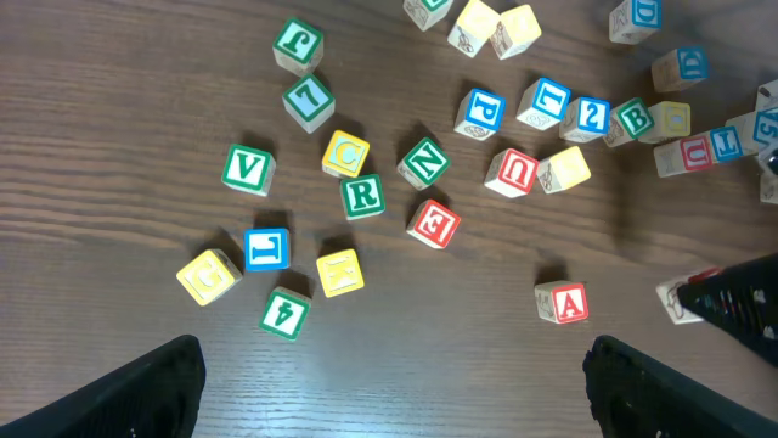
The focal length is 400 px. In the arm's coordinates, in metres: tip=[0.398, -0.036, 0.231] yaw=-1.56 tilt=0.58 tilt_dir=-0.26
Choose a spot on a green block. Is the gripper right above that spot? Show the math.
Green block: pixel (360, 189)
Spot straight below the gripper: (342, 291)
Gap right in the picture: about 0.012 m
Gap up in the picture: about 0.079 m
Picture right, in the arm's axes = (cos(yaw), sin(yaw)) = (cos(-1.56), sin(-1.56)) = (0.011, -1.000)
Picture up, in the arm's axes = (-sin(yaw), cos(yaw)) = (1.000, 0.011)
Move = gap right * picture right + gap up * picture up = 0.012 * (0.011, -1.000) + 0.079 * (1.000, 0.011) = (0.079, -0.011) m
Goal = tip + move = (0.398, -0.036) + (0.079, -0.011) = (0.477, -0.047) m
Distance to move = sqrt(0.079^2 + (-0.011)^2) = 0.080 m
Lined up (within 0.02 m)? 0.080 >= 0.02, so no
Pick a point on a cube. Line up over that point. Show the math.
Cube: pixel (547, 96)
Spot straight below the gripper: (342, 291)
Gap right in the picture: about 0.171 m
Gap up in the picture: about 0.165 m
Picture right, in the arm's axes = (cos(yaw), sin(yaw)) = (cos(-1.56), sin(-1.56)) = (0.011, -1.000)
Picture up, in the arm's axes = (-sin(yaw), cos(yaw)) = (1.000, 0.011)
Move = gap right * picture right + gap up * picture up = 0.171 * (0.011, -1.000) + 0.165 * (1.000, 0.011) = (0.167, -0.169) m
Goal = tip + move = (0.398, -0.036) + (0.167, -0.169) = (0.565, -0.205) m
Distance to move = sqrt(0.167^2 + (-0.169)^2) = 0.238 m
Lined up already (within 0.02 m)? 0.238 >= 0.02, so no
